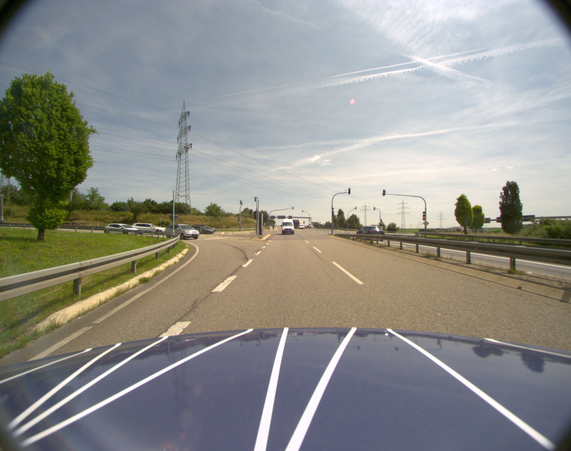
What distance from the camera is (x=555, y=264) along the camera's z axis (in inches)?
173

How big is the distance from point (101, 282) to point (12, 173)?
8564 mm

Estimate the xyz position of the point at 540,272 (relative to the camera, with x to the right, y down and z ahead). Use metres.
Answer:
(8.72, 1.55, 6.88)

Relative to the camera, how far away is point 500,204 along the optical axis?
4028 cm

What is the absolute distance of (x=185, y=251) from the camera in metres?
12.2

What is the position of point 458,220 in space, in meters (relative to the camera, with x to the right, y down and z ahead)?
(23.02, -1.00, 26.84)

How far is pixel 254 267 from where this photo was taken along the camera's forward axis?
8.03 metres

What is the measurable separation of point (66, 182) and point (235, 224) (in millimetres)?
53685

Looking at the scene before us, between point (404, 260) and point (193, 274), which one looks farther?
point (404, 260)

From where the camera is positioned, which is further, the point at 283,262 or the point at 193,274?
the point at 283,262

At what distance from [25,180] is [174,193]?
7.90 metres

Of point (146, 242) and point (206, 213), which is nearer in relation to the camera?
point (146, 242)

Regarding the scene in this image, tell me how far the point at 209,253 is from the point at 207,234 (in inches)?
802

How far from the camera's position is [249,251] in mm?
13002

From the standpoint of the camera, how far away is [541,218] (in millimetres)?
22204

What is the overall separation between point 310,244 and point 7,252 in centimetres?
1540

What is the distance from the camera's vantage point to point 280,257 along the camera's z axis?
10665 millimetres

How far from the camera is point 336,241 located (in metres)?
18.5

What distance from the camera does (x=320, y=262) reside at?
8.64 meters

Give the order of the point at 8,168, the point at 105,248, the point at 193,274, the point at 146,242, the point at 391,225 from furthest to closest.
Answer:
the point at 391,225 > the point at 146,242 > the point at 105,248 > the point at 8,168 > the point at 193,274

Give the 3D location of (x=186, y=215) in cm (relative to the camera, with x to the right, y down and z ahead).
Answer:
(-2897, -348, 5824)

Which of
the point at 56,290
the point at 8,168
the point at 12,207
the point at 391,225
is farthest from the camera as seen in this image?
the point at 391,225

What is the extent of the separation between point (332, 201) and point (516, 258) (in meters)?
23.3
